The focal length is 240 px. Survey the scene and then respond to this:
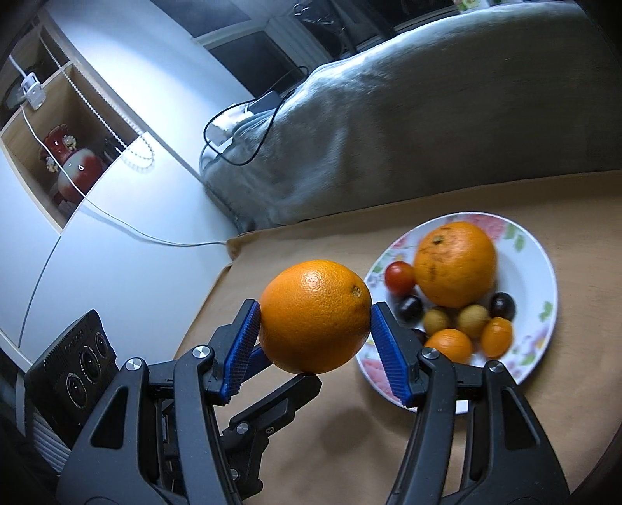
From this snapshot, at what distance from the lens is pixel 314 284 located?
112mm

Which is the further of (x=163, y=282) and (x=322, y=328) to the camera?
(x=163, y=282)

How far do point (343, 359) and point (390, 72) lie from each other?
0.225 metres

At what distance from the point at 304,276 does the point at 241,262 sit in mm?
439

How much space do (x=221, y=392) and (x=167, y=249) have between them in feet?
1.626

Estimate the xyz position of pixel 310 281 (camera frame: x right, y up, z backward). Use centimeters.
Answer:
(-0.1, -1.7, -11.3)

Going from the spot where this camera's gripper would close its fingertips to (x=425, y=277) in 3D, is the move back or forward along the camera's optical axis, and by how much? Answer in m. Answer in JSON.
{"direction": "forward", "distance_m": 0.039}

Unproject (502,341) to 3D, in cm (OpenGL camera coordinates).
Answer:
(12.9, -6.5, -11.5)

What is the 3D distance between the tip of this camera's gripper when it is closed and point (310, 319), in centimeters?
2.6

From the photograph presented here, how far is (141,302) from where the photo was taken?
15.99 inches

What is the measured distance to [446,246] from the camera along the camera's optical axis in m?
0.158

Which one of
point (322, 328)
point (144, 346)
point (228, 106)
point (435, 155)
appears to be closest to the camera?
point (322, 328)

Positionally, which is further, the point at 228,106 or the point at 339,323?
the point at 228,106

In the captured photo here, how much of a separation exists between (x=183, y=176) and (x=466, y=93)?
1.819 ft

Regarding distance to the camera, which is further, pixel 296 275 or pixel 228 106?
pixel 228 106

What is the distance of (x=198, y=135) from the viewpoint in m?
0.499

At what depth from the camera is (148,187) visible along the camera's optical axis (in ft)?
1.406

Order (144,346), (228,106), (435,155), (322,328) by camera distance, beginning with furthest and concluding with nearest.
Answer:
(228,106)
(144,346)
(435,155)
(322,328)

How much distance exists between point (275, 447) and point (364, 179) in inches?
12.64

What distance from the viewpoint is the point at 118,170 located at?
1.230 feet

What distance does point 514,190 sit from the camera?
179 mm

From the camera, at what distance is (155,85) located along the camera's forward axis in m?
0.404

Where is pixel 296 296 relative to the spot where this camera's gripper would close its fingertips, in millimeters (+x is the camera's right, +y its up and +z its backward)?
(-9, 13, 20)

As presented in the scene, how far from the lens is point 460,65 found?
12.7 cm

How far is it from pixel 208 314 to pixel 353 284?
0.457m

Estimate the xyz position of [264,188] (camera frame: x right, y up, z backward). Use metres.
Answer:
(-0.079, 0.095, -0.385)

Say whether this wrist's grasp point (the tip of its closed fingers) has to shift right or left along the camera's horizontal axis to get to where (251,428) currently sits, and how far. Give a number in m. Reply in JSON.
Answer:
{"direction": "left", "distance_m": 0.031}
